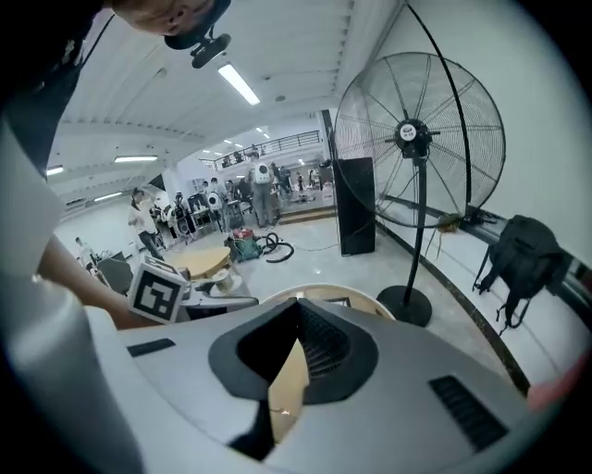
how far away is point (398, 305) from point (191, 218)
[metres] Just about 5.81 metres.
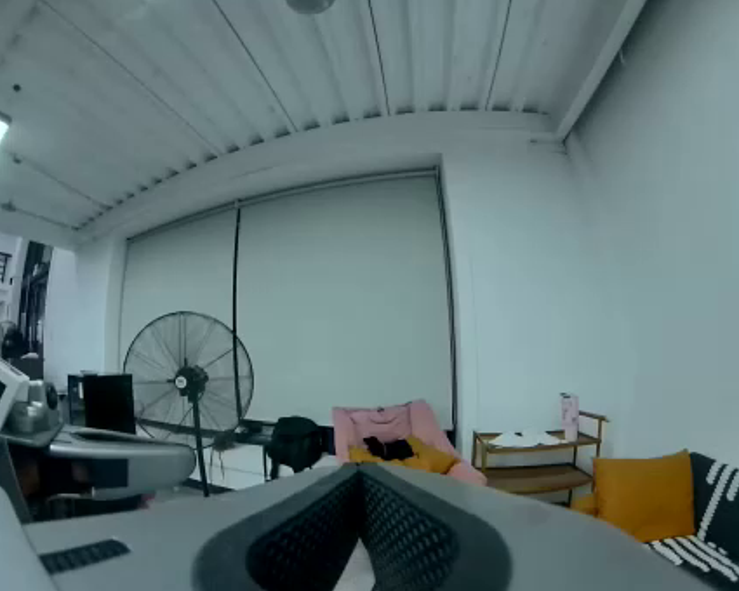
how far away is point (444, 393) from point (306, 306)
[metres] Just about 1.33 metres.
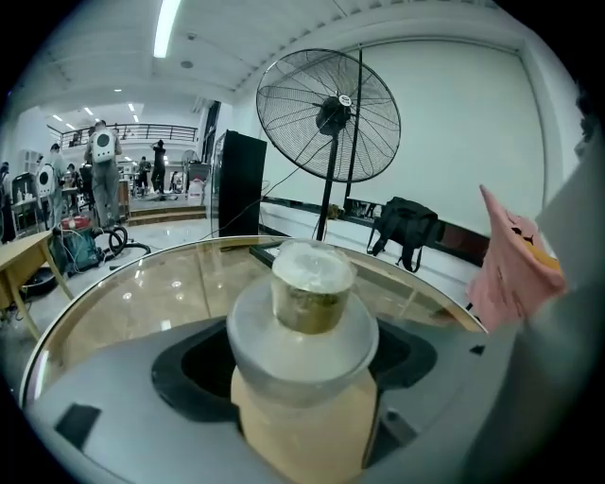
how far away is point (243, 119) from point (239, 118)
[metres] Just about 0.28 metres.
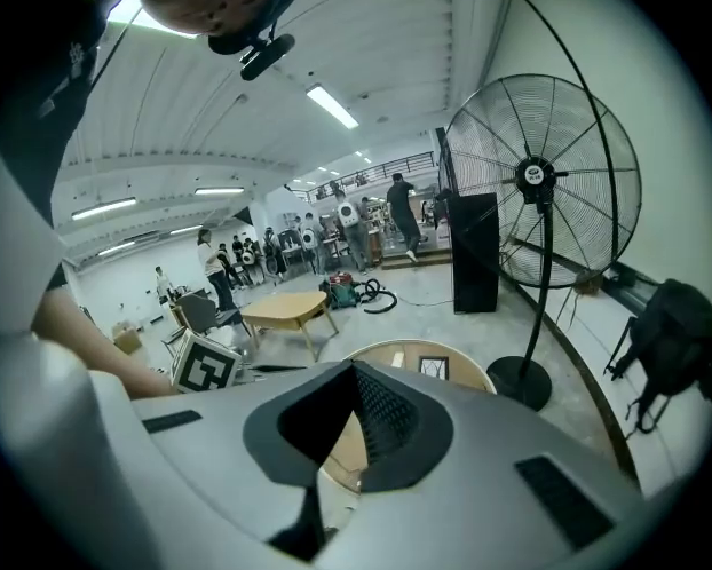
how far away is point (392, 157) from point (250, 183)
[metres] Just about 4.62 metres.
